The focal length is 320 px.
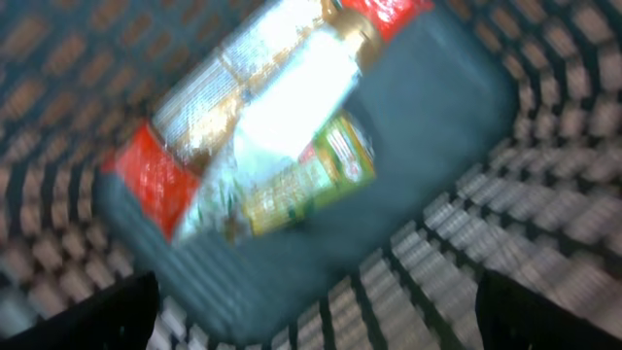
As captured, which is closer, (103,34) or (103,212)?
(103,34)

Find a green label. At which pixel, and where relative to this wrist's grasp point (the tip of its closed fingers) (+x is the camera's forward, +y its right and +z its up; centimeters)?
(328,169), offset (15.8, 1.4, 3.9)

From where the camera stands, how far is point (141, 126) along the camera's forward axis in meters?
0.270

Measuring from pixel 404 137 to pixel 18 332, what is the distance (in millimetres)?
305

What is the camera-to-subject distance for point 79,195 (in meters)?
0.271

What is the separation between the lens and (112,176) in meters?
0.297

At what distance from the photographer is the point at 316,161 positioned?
253 mm

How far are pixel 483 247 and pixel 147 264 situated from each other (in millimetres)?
281

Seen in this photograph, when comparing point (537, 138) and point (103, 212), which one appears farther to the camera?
point (103, 212)

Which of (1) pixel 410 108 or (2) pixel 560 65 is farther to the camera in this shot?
(1) pixel 410 108

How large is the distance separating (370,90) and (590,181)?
17.4 centimetres

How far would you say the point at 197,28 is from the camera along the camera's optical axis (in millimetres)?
236

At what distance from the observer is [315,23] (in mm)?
257

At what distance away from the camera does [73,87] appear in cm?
20.2

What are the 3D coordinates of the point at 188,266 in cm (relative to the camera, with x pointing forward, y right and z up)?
(30.3, -12.0, -8.8)

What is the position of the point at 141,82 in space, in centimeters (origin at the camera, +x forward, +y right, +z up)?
(23.9, -13.0, 7.1)

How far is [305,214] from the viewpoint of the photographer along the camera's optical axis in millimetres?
293
